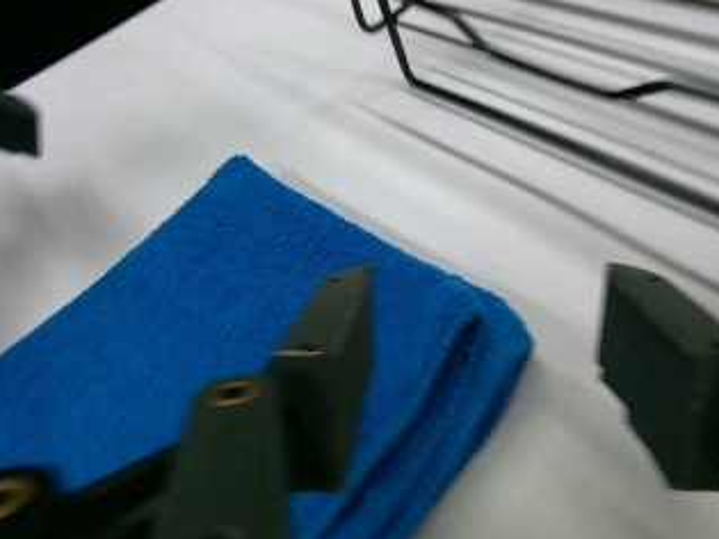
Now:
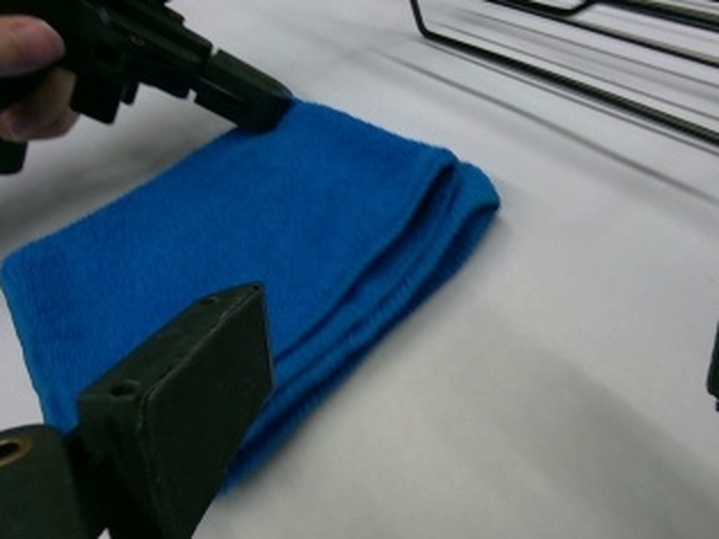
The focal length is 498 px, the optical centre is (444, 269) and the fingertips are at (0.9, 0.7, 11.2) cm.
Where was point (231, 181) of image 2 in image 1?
[182, 304]
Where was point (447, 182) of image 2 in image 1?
[471, 339]
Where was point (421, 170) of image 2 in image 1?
[433, 323]
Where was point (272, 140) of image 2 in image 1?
[225, 237]
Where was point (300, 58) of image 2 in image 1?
[262, 111]
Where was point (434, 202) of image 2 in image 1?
[456, 364]
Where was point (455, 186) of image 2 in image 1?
[482, 342]
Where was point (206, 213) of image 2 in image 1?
[151, 356]
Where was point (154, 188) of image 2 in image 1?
[79, 314]
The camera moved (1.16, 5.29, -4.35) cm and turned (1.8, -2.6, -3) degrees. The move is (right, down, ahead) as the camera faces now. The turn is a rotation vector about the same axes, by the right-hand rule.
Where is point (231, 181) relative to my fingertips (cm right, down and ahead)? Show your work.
Same point in image 1: (182, 304)
Lens distortion: small
Corrected for the turn = (182, 304) rotated by (-1.8, 2.6, 3) degrees = (208, 306)
Shift in y = 306 - 181 = 125 px
Pixels from centre = 306 - 269 = 37 px
Depth = (focal length * move down - pixels from centre * move ahead) / shift = (498 * 5.29 - 37 * (-4.35)) / 125 = (2634.42 - (-160.95)) / 125 = 2795.37 / 125 = 22.4 cm
Right of the camera = (x - centre x) * depth / focal length = (231 - 444) * 22.4 / 498 = -9.6 cm
Down from the camera = (y - centre y) * depth / focal length = (181 - 269) * 22.4 / 498 = -4.0 cm
Offset = (right, down, depth) - fingertips = (-9.6, -4.0, 22.4) - (0.9, 0.7, 11.2) = (-10.5, -4.7, 11.2) cm
Between the fingers? no
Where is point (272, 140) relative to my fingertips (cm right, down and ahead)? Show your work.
Same point in image 1: (225, 237)
Lens distortion: small
Corrected for the turn = (225, 237) rotated by (-1.8, 2.6, 3) degrees = (253, 243)
Shift in y = 243 - 140 = 103 px
Pixels from centre = 243 - 269 = -26 px
Depth = (focal length * move down - pixels from centre * move ahead) / shift = (498 * 5.29 - (-26) * (-4.35)) / 103 = (2634.42 - 113.1) / 103 = 2521.32 / 103 = 24.5 cm
Right of the camera = (x - centre x) * depth / focal length = (272 - 444) * 24.5 / 498 = -8.5 cm
Down from the camera = (y - centre y) * depth / focal length = (140 - 269) * 24.5 / 498 = -6.3 cm
Offset = (right, down, depth) - fingertips = (-8.5, -6.3, 24.5) - (0.9, 0.7, 11.2) = (-9.4, -7.0, 13.3) cm
Between the fingers? no
